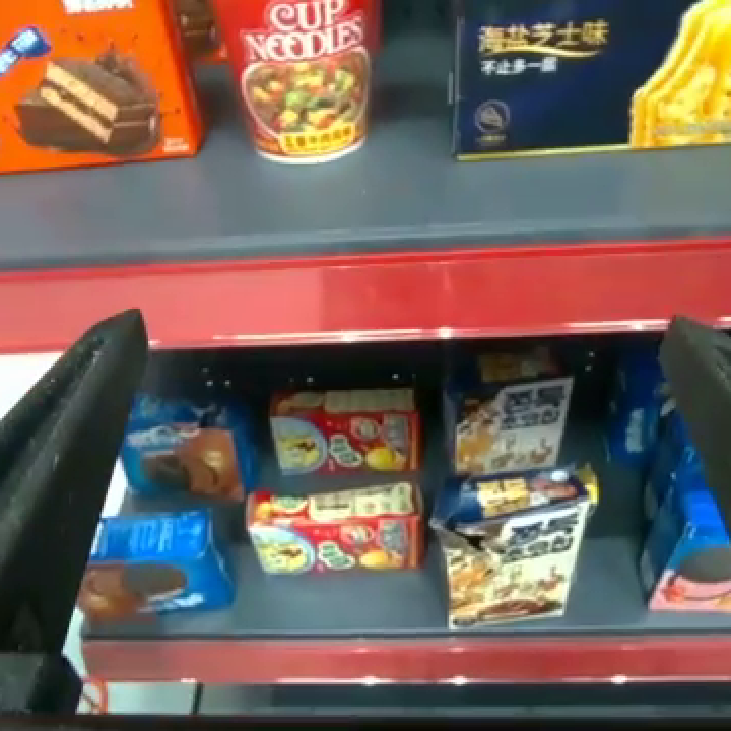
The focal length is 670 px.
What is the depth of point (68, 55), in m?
0.346
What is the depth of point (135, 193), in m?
0.364
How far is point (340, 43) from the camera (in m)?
0.325
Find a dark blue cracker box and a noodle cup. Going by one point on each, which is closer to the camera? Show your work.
Dark blue cracker box: pixel (185, 447), depth ~ 68.2 cm
Noodle cup: pixel (299, 41), depth ~ 31.7 cm
Depths: 31.7 < 68.2
Answer: noodle cup
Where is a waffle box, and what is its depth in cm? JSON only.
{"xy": [587, 74], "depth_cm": 32.8}
